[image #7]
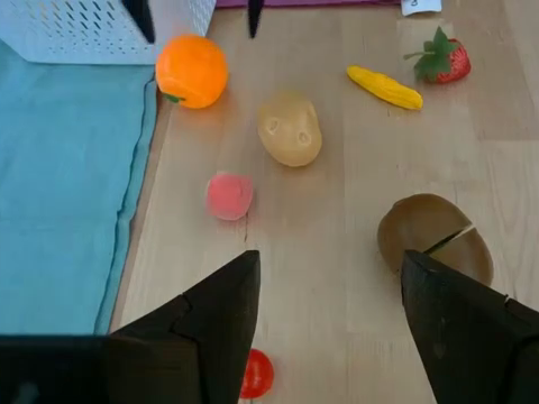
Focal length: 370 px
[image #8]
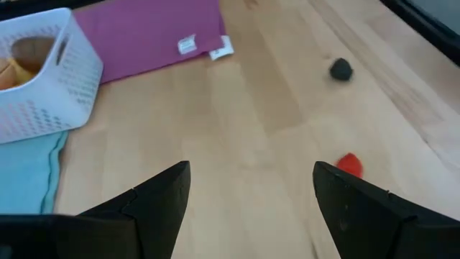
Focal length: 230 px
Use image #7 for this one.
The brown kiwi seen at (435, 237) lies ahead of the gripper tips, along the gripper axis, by 74 mm.
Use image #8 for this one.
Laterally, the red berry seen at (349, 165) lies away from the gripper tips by 96 mm to the right.
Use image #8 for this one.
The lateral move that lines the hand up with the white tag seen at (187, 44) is 75 mm to the left.
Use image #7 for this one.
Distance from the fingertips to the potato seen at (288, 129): 145 mm.
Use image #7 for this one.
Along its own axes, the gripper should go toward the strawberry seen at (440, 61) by 97 mm to the right and 64 mm up.
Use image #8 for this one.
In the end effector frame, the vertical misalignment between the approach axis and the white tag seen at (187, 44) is 60 mm up.
